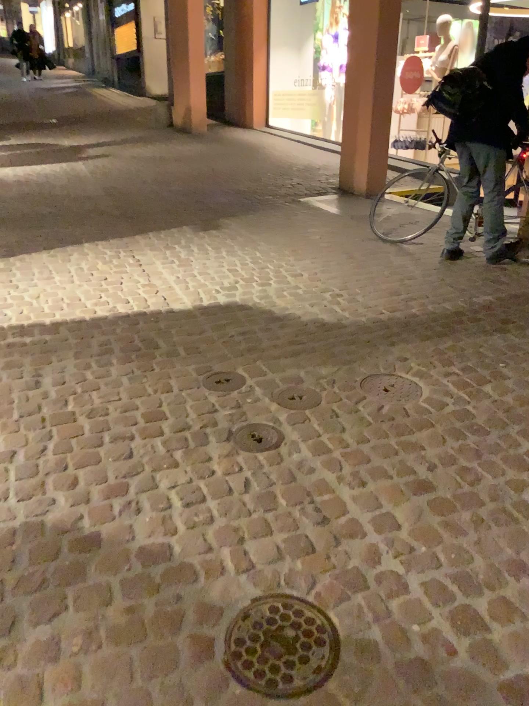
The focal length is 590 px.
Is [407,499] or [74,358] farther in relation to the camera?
[74,358]

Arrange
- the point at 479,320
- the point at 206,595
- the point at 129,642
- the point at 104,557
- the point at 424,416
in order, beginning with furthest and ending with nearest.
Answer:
the point at 479,320 > the point at 424,416 > the point at 104,557 > the point at 206,595 > the point at 129,642

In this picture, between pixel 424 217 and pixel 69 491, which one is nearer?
pixel 69 491

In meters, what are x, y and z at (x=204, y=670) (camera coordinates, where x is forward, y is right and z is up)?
(1.39, -0.14, -0.77)

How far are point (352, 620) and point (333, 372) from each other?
1.37 metres

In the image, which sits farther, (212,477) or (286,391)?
(286,391)

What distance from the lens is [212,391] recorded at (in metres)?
2.57

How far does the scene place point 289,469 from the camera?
2.09m

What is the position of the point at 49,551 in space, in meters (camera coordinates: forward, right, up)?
(1.70, -0.62, -0.60)

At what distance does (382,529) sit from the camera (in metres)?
1.83

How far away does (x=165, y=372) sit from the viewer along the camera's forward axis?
8.89ft

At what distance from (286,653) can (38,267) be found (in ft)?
10.6

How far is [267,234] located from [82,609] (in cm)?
361

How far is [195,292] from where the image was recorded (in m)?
3.64

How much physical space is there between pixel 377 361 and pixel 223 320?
911mm

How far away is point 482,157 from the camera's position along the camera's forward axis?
392 centimetres

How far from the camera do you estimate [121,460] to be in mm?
2100

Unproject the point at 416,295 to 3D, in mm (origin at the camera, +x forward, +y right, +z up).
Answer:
(3689, 961, 316)

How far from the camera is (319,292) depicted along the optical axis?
12.1 ft

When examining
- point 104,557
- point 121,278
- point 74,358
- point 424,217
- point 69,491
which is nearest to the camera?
point 104,557

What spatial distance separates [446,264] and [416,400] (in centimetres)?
199

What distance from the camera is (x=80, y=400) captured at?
8.05 ft

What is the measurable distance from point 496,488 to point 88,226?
12.6 ft
